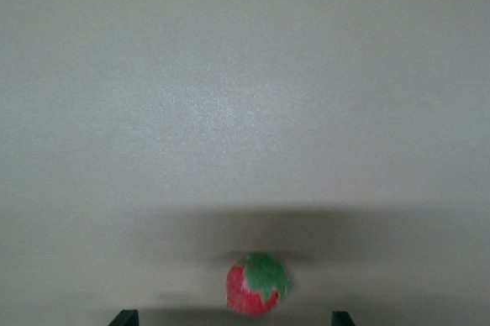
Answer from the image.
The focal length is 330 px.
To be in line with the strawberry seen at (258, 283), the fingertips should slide 1.1 centimeters to the right.
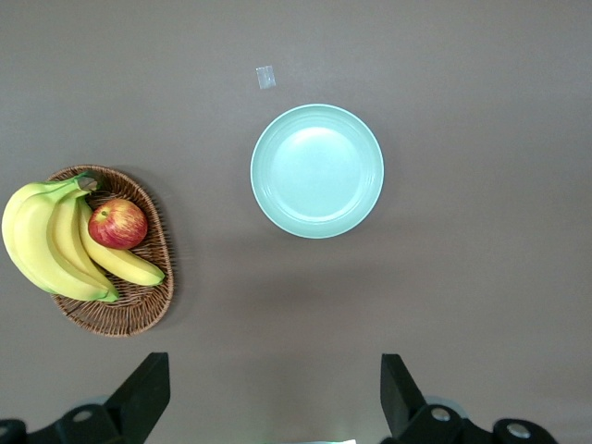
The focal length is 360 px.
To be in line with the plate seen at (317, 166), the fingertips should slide 3.8 centimeters to the right.
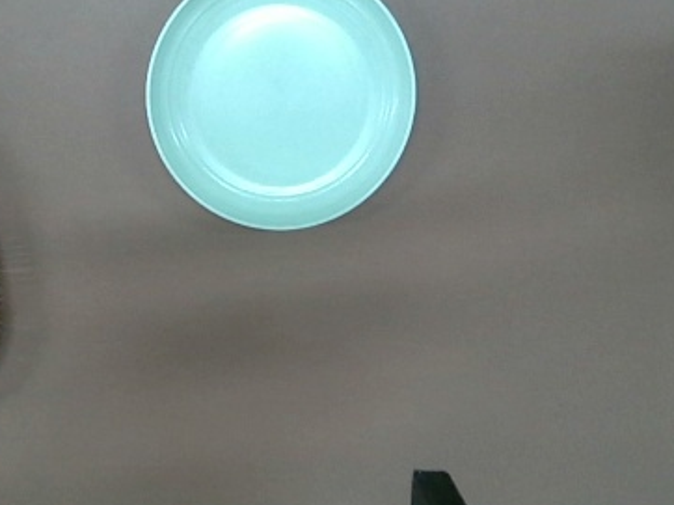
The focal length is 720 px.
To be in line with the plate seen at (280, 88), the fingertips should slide 3.5 centimeters to the right.
